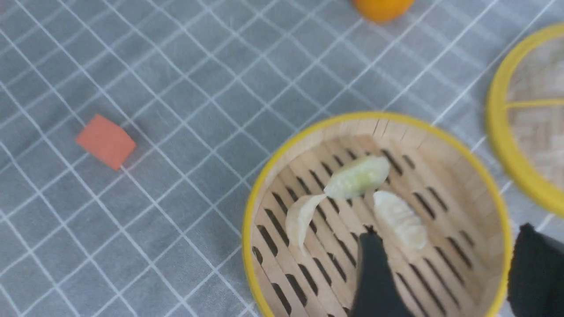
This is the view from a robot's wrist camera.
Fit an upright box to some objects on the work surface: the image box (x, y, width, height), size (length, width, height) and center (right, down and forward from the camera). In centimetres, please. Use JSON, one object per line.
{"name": "orange block", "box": [76, 114, 60, 56], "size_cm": [5.3, 3.9, 3.9], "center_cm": [-18.7, -1.3, 44.6]}

